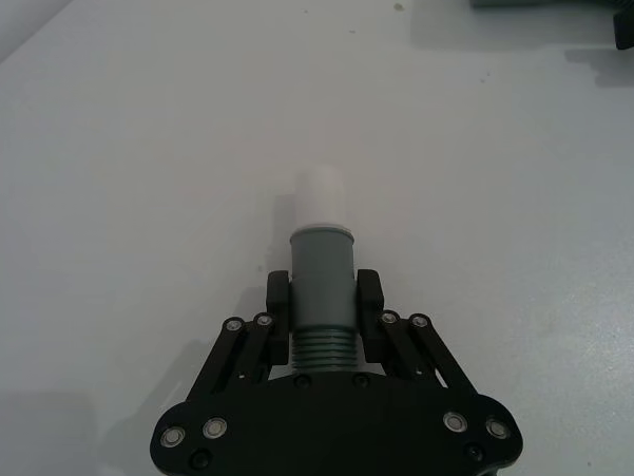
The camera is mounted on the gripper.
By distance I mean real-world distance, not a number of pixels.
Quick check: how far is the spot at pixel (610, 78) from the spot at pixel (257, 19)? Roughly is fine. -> Around 189 mm.
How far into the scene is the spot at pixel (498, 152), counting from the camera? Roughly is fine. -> Around 190 mm.
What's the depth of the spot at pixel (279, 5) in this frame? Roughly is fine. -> Around 222 mm.
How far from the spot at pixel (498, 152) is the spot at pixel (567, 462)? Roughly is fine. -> Around 125 mm.
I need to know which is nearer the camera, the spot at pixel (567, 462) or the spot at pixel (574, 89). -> The spot at pixel (567, 462).
